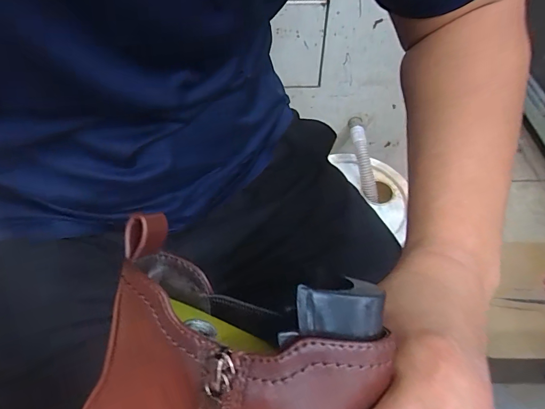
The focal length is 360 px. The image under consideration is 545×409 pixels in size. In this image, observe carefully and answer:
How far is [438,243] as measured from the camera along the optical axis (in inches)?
8.18

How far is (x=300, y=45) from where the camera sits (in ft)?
2.541

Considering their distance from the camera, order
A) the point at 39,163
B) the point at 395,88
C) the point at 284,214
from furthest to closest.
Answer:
the point at 395,88 > the point at 284,214 > the point at 39,163

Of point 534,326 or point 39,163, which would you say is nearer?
point 39,163

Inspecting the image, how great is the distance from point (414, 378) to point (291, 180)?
29.1 centimetres

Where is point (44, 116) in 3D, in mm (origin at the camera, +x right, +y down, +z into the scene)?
(-150, -58, 237)

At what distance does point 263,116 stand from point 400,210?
1.943ft

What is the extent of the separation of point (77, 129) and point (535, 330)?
1103 mm

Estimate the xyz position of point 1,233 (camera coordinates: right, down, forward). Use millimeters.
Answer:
(-265, 28, 356)

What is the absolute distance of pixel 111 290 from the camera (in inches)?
13.37

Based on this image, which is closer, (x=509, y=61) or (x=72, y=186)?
(x=509, y=61)

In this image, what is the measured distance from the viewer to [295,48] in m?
0.779

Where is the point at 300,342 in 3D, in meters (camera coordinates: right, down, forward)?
(0.009, 0.047, 0.123)

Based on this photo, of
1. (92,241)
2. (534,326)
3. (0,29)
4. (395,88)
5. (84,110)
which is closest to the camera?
(0,29)

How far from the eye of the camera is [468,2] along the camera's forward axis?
0.253 metres

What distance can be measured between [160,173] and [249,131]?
4.09 inches

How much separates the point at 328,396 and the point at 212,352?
4.3 centimetres

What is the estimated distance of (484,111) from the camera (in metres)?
0.243

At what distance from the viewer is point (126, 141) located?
28.2 cm

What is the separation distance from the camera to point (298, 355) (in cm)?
12.4

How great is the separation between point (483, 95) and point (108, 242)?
34.0 centimetres

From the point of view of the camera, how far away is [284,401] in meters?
0.125

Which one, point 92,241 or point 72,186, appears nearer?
point 72,186
